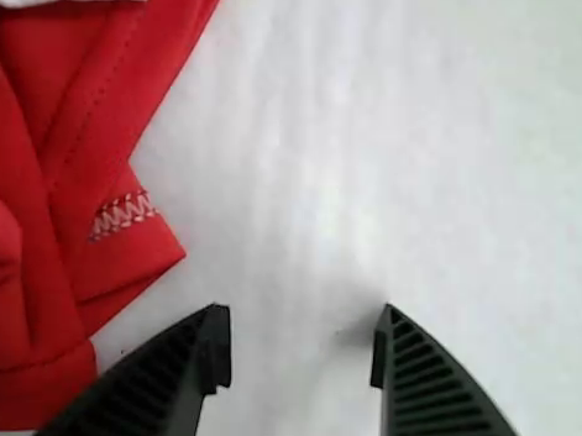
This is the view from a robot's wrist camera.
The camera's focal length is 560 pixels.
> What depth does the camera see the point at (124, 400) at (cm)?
9.1 cm
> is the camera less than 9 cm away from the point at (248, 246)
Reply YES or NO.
NO
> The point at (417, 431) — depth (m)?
0.084 m
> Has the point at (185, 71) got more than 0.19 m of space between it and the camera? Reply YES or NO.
NO
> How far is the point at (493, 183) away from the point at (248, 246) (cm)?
5.4 cm
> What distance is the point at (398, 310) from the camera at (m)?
0.116 m
